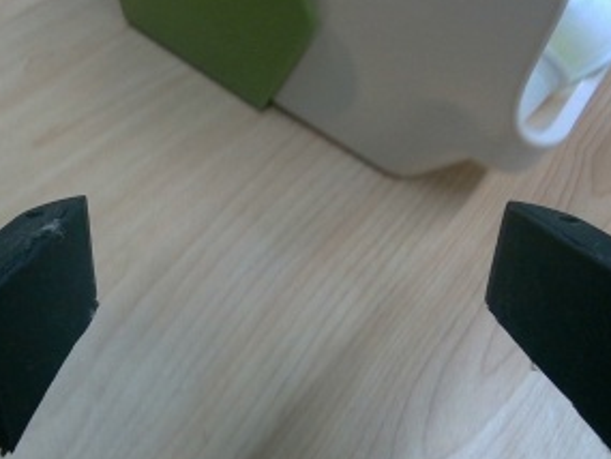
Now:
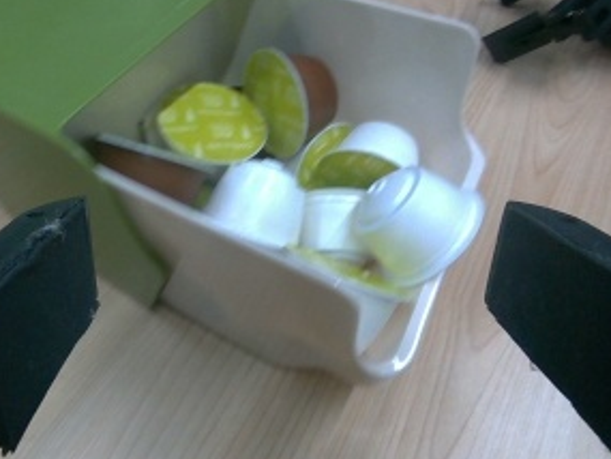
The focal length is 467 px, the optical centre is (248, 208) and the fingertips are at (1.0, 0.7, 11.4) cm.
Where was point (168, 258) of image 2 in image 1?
[316, 15]
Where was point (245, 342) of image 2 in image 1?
[359, 146]
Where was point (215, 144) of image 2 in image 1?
out of view
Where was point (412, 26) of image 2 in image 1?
out of view
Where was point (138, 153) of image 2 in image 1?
out of view
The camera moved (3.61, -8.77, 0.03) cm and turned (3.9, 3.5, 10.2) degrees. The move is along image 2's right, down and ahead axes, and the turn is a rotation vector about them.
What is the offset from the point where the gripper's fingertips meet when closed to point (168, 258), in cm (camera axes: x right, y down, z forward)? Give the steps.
Same point in image 1: (316, 15)
Lens distortion: small
Without the rotation = (316, 15) rotated by (-3.9, -3.5, -10.2) degrees = (255, 46)
Parallax in y = 46 - 258 = -212 px
Pixels from centre = 46 - 208 = -162 px
Depth = (focal length · move down - pixels from centre · move ahead) / parallax = (467 · (-8.77) - (-162) · 0.03) / (-212) = (-4095.59 - (-4.86)) / (-212) = -4090.73 / (-212) = 19.3 cm
Right of the camera = (x - centre x) · depth / focal length = (168 - 248) · 19.3 / 467 = -3.3 cm
Down from the camera = (y - centre y) · depth / focal length = (258 - 208) · 19.3 / 467 = 2.1 cm
From the fingertips = (right, down, depth) - fingertips = (-3.3, 2.1, 19.3) - (1.0, 0.7, 11.4) = (-4.3, 1.4, 7.9) cm
Would the fingertips close on that exact spot? no
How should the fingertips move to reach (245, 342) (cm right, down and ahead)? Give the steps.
Same point in image 1: (359, 146)
Lens distortion: small
Without the rotation = (359, 146) rotated by (-3.9, -3.5, -10.2) degrees = (319, 163)
Parallax in y = 163 - 342 = -179 px
Pixels from centre = 163 - 208 = -45 px
Depth = (focal length · move down - pixels from centre · move ahead) / parallax = (467 · (-8.77) - (-45) · 0.03) / (-179) = (-4095.59 - (-1.35)) / (-179) = -4094.24 / (-179) = 22.9 cm
Right of the camera = (x - centre x) · depth / focal length = (245 - 248) · 22.9 / 467 = -0.1 cm
Down from the camera = (y - centre y) · depth / focal length = (342 - 208) · 22.9 / 467 = 6.6 cm
From the fingertips = (right, down, depth) - fingertips = (-0.1, 6.6, 22.9) - (1.0, 0.7, 11.4) = (-1.1, 5.9, 11.5) cm
Would the fingertips close on that exact spot? no
